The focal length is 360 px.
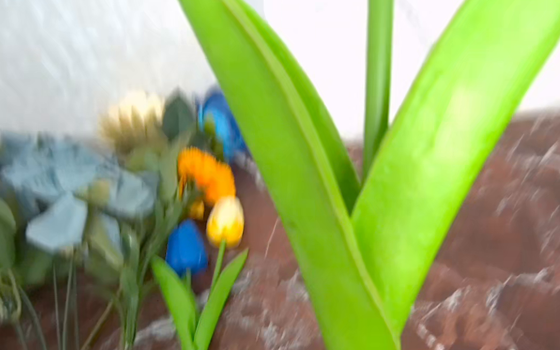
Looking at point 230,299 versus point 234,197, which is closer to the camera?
point 230,299

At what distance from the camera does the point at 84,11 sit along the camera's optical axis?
0.402 metres

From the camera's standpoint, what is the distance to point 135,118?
1.375 ft

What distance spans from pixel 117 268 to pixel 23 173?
0.094m

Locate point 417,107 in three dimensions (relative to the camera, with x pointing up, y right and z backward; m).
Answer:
(0.011, 0.023, -0.059)

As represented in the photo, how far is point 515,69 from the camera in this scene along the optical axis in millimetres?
54

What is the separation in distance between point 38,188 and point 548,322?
42.7 cm

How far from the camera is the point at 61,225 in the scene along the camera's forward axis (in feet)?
1.011

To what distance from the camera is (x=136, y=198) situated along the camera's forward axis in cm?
34.2

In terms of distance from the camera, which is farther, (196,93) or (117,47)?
(196,93)

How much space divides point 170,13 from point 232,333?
291 mm

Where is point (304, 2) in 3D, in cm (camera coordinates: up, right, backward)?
(16.1, 3.1, -39.8)

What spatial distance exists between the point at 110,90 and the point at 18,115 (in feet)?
0.326

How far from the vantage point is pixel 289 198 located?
2.75 inches

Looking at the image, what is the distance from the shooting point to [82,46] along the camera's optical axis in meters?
0.422

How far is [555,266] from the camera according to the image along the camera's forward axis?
0.970ft

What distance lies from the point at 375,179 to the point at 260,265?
307 mm

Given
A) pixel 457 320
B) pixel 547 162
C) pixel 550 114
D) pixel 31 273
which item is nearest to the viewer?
pixel 457 320

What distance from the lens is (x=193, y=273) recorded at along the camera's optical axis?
1.185ft

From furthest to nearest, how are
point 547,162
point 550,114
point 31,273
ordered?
point 550,114, point 547,162, point 31,273

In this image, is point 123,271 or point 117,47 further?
point 117,47

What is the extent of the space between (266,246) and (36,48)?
0.278 m

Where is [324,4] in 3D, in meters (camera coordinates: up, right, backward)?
(0.163, 0.051, -0.399)
